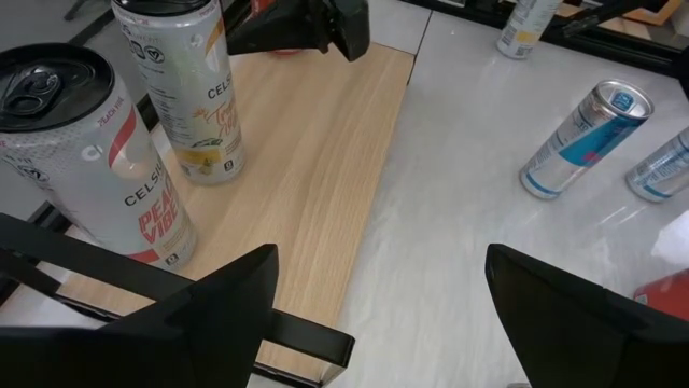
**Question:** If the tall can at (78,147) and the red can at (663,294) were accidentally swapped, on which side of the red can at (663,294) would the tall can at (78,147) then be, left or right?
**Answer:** right

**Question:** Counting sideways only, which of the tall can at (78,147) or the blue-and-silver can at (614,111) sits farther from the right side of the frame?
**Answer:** the tall can

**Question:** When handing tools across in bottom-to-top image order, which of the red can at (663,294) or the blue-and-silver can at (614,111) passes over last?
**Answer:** the blue-and-silver can

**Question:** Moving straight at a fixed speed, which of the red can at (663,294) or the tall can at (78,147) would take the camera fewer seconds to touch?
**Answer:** the tall can

